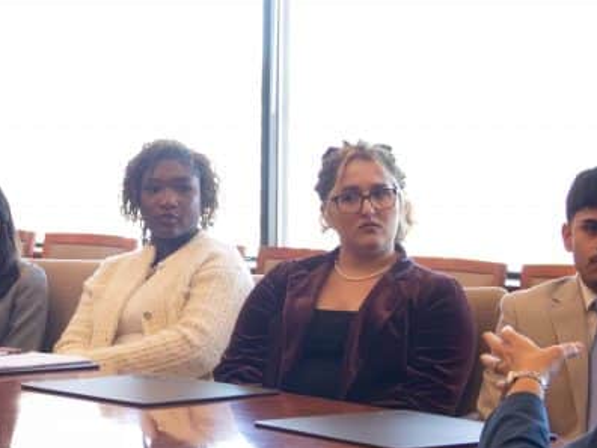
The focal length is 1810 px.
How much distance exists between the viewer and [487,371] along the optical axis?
9.44 feet

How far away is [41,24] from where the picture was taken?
8474 mm

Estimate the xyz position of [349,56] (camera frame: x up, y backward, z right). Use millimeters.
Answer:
(678, -7339, 204)

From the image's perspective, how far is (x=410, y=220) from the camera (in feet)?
14.5

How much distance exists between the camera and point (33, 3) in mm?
8491

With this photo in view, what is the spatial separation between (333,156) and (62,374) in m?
0.86

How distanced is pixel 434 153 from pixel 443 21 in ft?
1.68

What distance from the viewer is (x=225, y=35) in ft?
25.3

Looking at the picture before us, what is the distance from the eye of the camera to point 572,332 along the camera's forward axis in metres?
3.79

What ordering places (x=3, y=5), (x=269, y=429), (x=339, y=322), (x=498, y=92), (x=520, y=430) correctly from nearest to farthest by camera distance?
(x=520, y=430)
(x=269, y=429)
(x=339, y=322)
(x=498, y=92)
(x=3, y=5)

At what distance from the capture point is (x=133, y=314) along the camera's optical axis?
4825 mm

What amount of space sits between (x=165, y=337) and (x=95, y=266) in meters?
0.73

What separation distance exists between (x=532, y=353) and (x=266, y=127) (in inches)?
192

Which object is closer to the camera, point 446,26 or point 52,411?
point 52,411

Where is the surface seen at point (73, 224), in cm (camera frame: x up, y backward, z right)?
(0, -837, -105)

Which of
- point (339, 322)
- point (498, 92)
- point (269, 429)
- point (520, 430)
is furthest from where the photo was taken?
point (498, 92)

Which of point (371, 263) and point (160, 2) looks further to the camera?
point (160, 2)

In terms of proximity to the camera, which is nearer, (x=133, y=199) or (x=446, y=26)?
(x=133, y=199)

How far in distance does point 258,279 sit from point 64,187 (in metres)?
3.87

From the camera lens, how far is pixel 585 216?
3.85 meters

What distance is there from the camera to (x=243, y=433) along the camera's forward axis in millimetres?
3192

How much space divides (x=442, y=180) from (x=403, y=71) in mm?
466

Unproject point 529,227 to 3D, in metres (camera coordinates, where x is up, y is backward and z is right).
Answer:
(-0.01, -6.86, 0.86)
